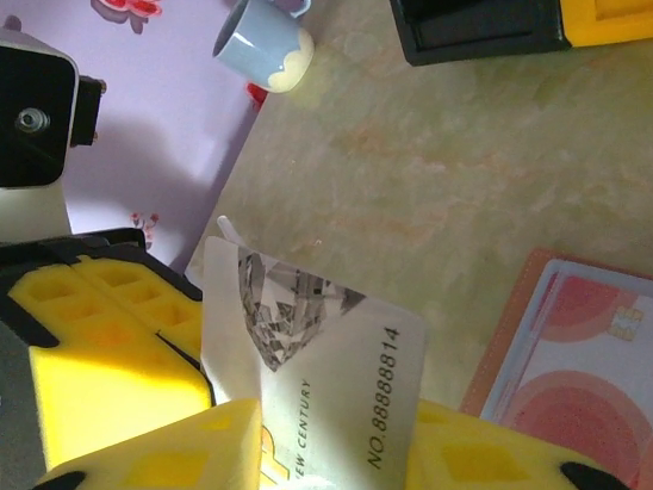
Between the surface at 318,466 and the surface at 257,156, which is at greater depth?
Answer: the surface at 257,156
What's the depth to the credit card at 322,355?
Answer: about 3.1 inches
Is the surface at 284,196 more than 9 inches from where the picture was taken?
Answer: yes
